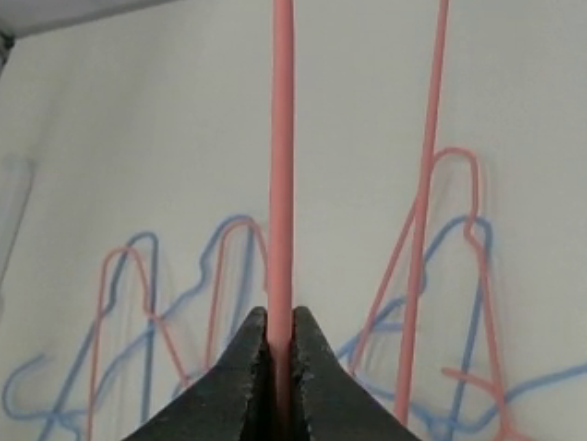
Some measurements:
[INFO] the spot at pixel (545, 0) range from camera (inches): 23.9
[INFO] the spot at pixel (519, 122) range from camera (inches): 22.0
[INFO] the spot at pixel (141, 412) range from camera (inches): 22.9
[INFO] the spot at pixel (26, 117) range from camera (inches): 34.4
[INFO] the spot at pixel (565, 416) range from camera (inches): 17.3
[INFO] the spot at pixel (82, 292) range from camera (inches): 26.8
